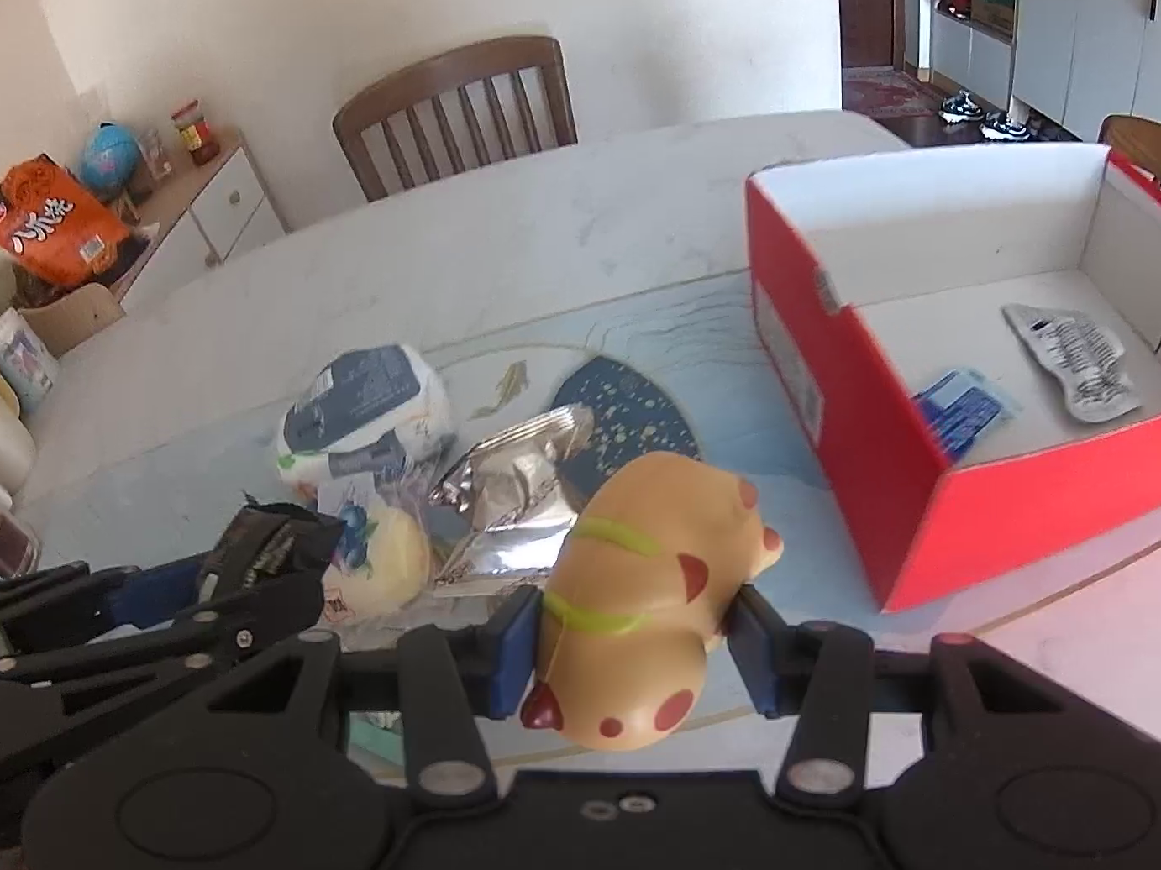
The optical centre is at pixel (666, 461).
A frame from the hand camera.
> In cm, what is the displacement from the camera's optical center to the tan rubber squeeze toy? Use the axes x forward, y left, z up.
11.7, -0.1, -2.9
